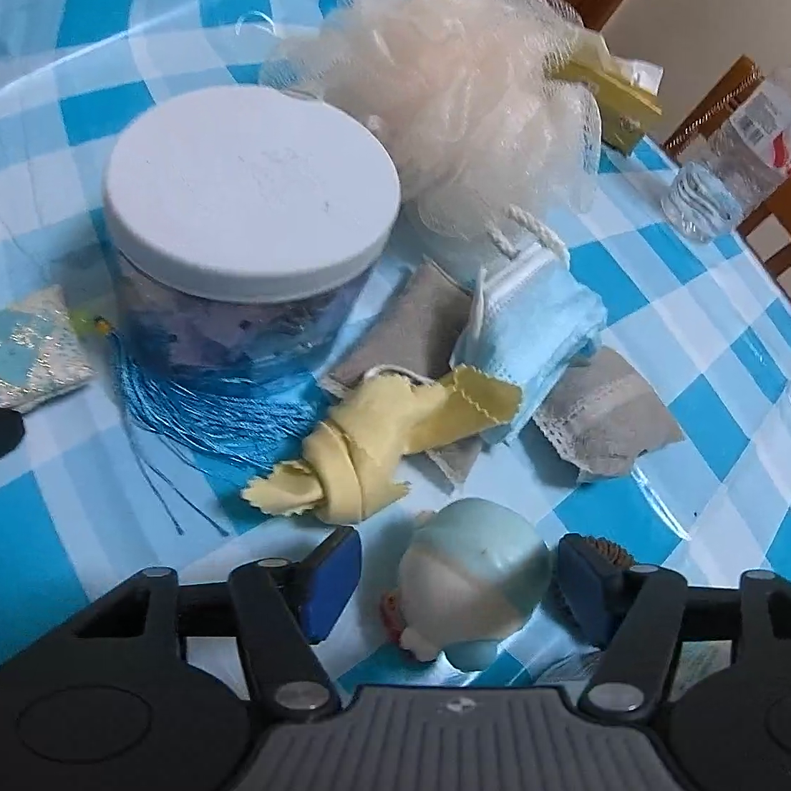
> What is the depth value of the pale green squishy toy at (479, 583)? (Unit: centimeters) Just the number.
13.3
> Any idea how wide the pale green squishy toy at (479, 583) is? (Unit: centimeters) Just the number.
3.9
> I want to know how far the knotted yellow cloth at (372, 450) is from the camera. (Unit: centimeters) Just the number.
16.9
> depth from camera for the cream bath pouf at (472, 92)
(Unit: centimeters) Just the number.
17.1
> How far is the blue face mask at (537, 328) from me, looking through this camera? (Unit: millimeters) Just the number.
195
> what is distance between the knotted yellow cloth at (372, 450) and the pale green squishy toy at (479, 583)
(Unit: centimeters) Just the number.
5.8
